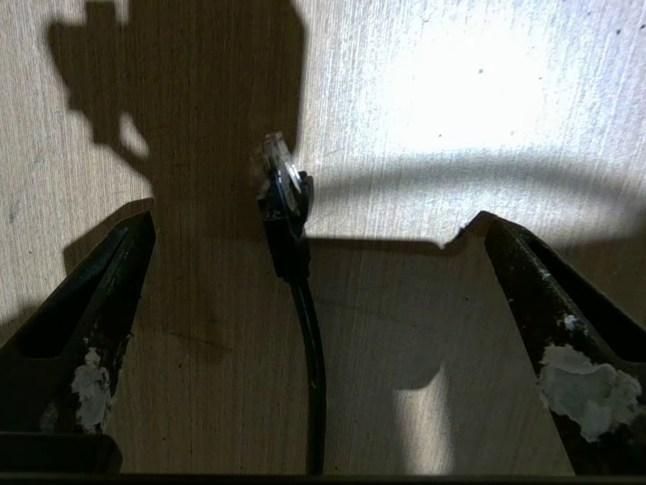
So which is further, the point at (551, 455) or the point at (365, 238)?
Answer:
the point at (551, 455)
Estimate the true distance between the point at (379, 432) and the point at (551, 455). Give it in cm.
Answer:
about 6.3 cm
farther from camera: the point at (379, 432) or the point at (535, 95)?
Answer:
the point at (379, 432)
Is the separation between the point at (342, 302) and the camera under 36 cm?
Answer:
yes
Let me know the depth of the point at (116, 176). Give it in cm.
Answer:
about 13.8 cm
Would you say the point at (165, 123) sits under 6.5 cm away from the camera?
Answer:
no
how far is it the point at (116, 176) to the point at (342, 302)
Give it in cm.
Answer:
about 8.6 cm
